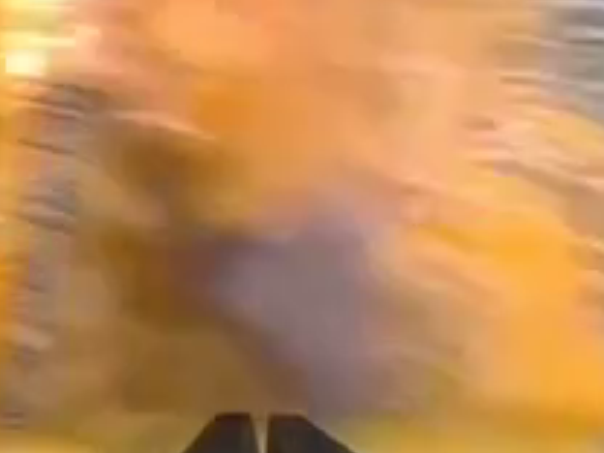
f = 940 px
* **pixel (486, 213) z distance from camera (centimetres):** 13.8
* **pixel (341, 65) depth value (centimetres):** 13.2
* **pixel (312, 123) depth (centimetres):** 12.6
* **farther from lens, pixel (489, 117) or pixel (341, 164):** pixel (489, 117)
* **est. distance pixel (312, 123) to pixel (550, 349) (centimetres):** 4.6
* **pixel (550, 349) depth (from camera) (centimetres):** 13.6
